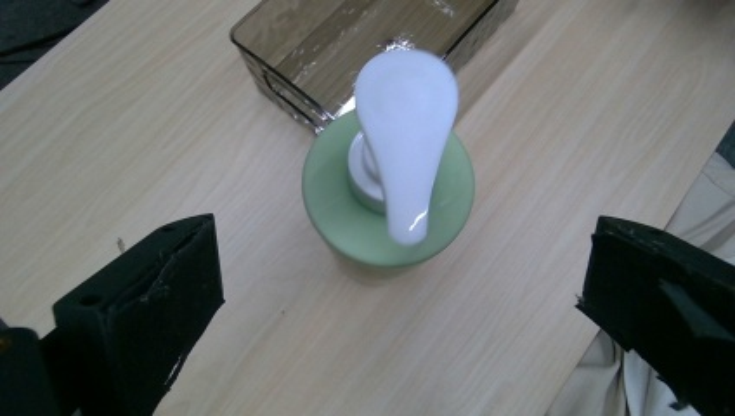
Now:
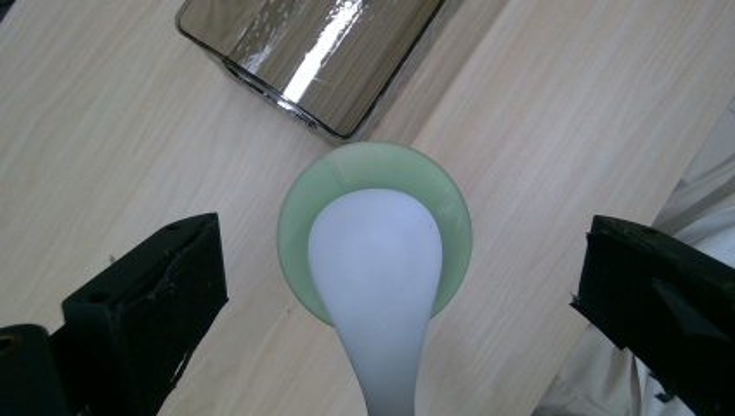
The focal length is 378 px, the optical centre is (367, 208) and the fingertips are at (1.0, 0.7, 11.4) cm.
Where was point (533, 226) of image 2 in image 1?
[527, 254]
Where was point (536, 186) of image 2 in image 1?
[531, 219]
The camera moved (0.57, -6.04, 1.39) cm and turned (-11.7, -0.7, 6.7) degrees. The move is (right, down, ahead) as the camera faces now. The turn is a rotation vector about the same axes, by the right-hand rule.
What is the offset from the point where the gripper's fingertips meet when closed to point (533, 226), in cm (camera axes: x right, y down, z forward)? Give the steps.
Match in image 1: (527, 254)
Lens distortion: small
Without the rotation = (527, 254) rotated by (11.7, 0.7, -6.7) degrees = (532, 157)
Disparity in y = 157 − 226 = -69 px
Pixels from centre = 157 − 208 = -51 px
Depth = (focal length × move down − pixels from centre × move ahead) ÷ disparity = (378 × (-6.04) − (-51) × 1.39) ÷ (-69) = (-2283.12 − (-70.89)) ÷ (-69) = -2212.23 ÷ (-69) = 32.1 cm
Right of the camera = (x − centre x) × depth ÷ focal length = (533 − 367) × 32.1 ÷ 378 = 14.1 cm
Down from the camera = (y − centre y) × depth ÷ focal length = (226 − 208) × 32.1 ÷ 378 = 1.5 cm
From the fingertips = (right, down, depth) − fingertips = (14.1, 1.5, 32.1) − (1.0, 0.7, 11.4) = (13.1, 0.8, 20.7) cm
Between the fingers? no
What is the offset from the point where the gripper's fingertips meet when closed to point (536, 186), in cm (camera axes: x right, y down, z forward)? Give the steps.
Match in image 1: (531, 219)
Lens distortion: small
Without the rotation = (531, 219) rotated by (11.7, 0.7, -6.7) degrees = (536, 121)
Disparity in y = 121 − 186 = -65 px
Pixels from centre = 121 − 208 = -87 px
Depth = (focal length × move down − pixels from centre × move ahead) ÷ disparity = (378 × (-6.04) − (-87) × 1.39) ÷ (-65) = (-2283.12 − (-120.93)) ÷ (-65) = -2162.19 ÷ (-65) = 33.3 cm
Right of the camera = (x − centre x) × depth ÷ focal length = (536 − 367) × 33.3 ÷ 378 = 14.9 cm
Down from the camera = (y − centre y) × depth ÷ focal length = (186 − 208) × 33.3 ÷ 378 = -1.9 cm
From the fingertips = (right, down, depth) − fingertips = (14.9, -1.9, 33.3) − (1.0, 0.7, 11.4) = (13.9, -2.6, 21.9) cm
Between the fingers? no
